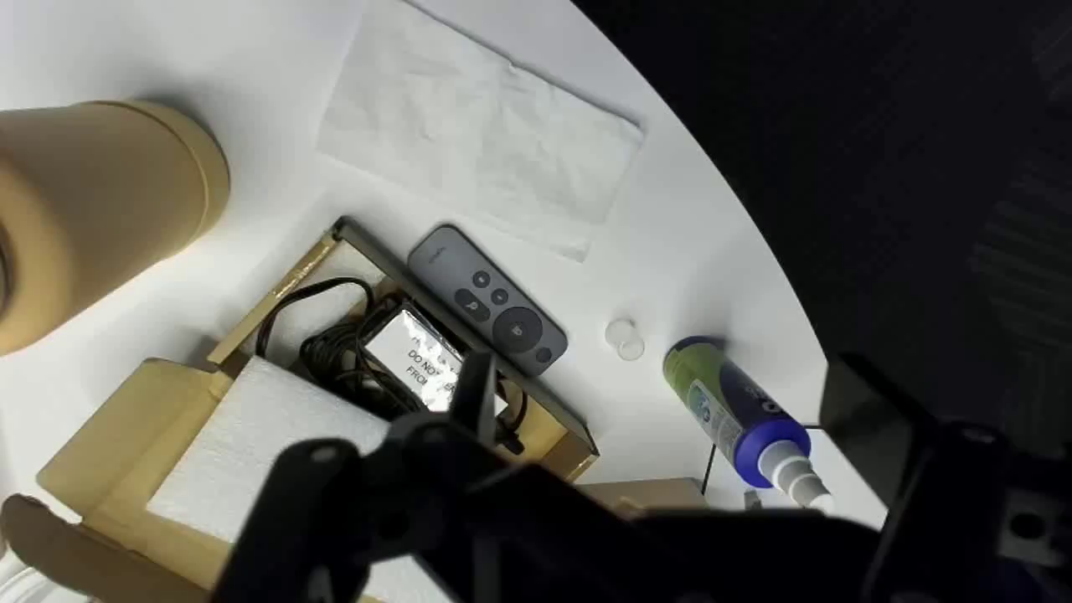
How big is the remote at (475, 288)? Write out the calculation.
True size ≈ 13.8 cm
Edge pixels: (424, 240), (552, 362)
Size in the image = √((552 − 424)² + (362 − 240)²) = 177 px
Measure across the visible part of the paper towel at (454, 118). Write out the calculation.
True size ≈ 20.5 cm
Edge pixels: (342, 67), (615, 191)
Size in the image = √((615 − 342)² + (191 − 67)²) = 300 px
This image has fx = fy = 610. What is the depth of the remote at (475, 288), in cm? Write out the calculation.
Depth = focal length × true size ÷ size in the image = 610 × 13.8 ÷ 177 = 47.6 cm
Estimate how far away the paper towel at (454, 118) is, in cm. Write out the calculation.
Depth = focal length × true size ÷ size in the image = 610 × 20.5 ÷ 300 = 41.7 cm
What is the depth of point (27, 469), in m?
0.46
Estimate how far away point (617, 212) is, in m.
0.46
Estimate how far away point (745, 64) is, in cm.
115.1
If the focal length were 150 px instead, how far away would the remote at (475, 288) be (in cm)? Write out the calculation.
Depth = focal length × true size ÷ size in the image = 150 × 13.8 ÷ 177 = 11.7 cm
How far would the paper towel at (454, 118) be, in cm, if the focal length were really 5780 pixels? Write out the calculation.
Depth = focal length × true size ÷ size in the image = 5780 × 20.5 ÷ 300 = 395.0 cm
